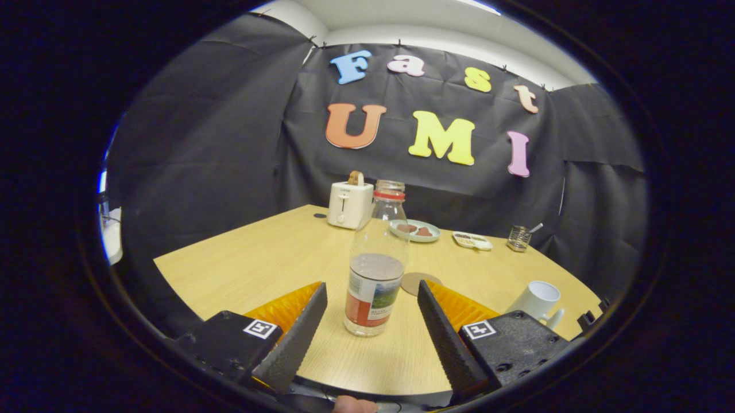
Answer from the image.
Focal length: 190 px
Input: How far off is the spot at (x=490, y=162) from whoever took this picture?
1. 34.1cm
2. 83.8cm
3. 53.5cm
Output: 2
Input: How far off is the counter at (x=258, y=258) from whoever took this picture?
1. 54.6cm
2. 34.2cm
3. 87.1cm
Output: 2
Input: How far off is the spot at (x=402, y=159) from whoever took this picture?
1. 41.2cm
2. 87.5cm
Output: 2
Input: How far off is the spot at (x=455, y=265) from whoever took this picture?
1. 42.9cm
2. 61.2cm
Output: 1
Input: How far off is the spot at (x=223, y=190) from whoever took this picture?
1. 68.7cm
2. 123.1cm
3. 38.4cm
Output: 1
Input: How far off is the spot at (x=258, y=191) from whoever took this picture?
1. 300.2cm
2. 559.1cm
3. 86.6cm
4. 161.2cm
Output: 3
